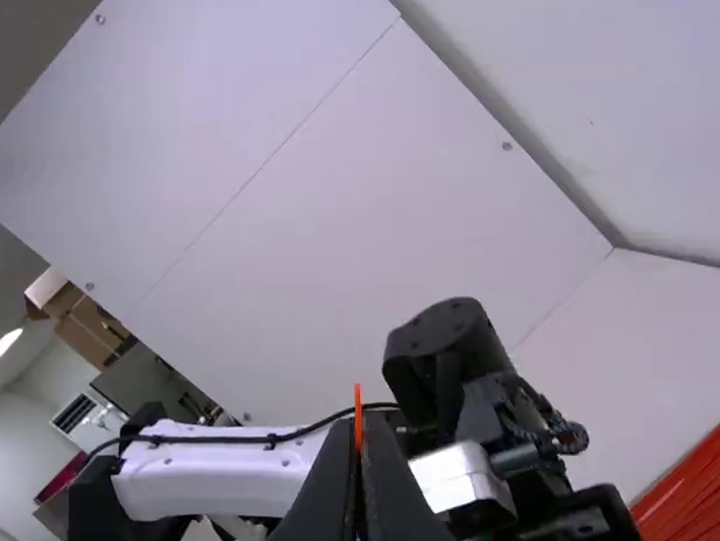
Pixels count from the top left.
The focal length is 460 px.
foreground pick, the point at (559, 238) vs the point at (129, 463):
the point at (129, 463)
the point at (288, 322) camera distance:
88.7 cm
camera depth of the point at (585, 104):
65.9 cm
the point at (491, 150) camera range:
86.4 cm
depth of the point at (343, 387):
91.6 cm
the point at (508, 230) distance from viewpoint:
89.0 cm
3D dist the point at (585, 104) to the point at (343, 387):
64.9 cm
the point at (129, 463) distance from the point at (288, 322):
55.5 cm
